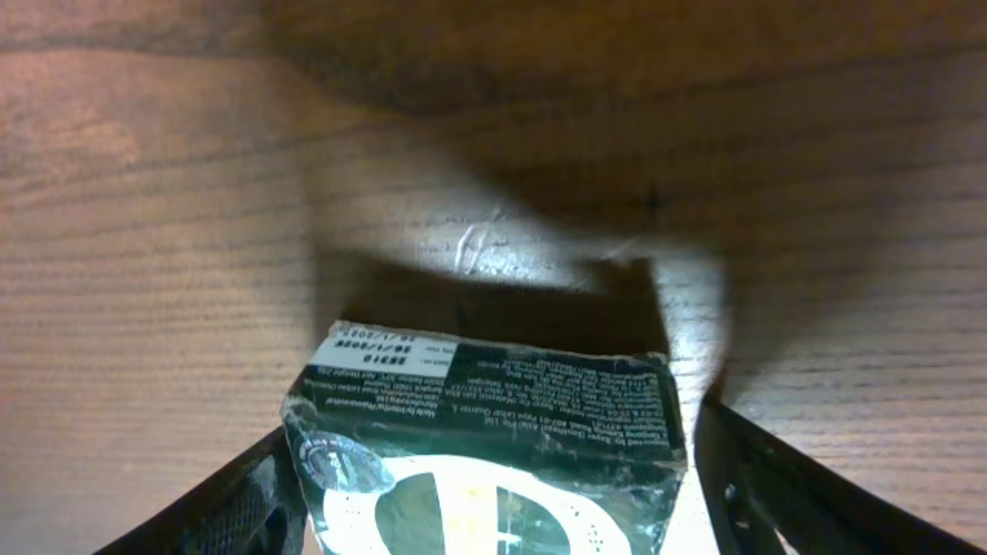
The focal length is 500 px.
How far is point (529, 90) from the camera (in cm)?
6.9
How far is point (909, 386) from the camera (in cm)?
8.4
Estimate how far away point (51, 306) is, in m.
0.107
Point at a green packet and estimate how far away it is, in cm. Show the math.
Pixel: (481, 446)
Edges: (289, 437), (683, 437)
Size in pixels = 683 - 289 = 394 px
True size ≈ 6.0 cm
Depth = focal length · true size / size in pixels = 500 · 6.0 / 394 = 7.6 cm
